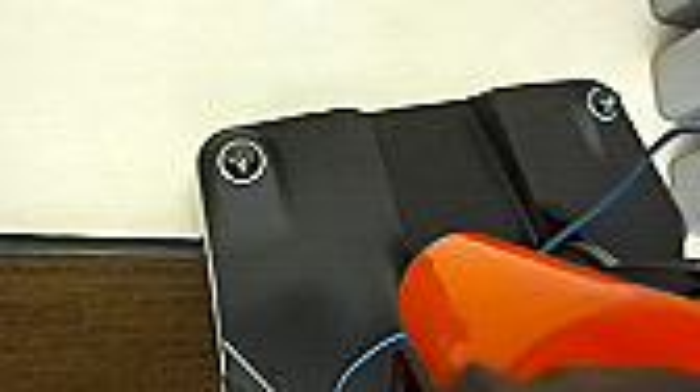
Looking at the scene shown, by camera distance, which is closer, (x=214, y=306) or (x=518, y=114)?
(x=214, y=306)

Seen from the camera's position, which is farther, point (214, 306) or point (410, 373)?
point (214, 306)

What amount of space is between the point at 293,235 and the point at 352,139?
5.66 inches

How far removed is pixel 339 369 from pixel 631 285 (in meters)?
0.328

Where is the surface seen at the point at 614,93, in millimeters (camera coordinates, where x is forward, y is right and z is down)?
(581, 407, -158)

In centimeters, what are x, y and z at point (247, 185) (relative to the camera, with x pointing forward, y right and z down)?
(43.6, -11.7, -1.2)

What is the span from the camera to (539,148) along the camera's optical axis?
534 millimetres

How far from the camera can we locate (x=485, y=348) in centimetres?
12.3

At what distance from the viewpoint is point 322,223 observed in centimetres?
43.9

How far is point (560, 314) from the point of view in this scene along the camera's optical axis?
0.115m

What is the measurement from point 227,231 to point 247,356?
0.132 m

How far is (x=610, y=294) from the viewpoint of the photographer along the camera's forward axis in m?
0.116

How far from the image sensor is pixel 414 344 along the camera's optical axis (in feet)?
0.556

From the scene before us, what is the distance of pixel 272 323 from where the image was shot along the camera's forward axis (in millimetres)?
395

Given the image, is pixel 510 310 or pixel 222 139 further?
pixel 222 139

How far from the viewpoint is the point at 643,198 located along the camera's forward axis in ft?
1.788

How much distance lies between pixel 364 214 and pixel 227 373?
0.221 meters

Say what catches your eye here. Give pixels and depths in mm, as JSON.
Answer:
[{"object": "orange bowl", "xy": [522, 314], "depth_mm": 121}]
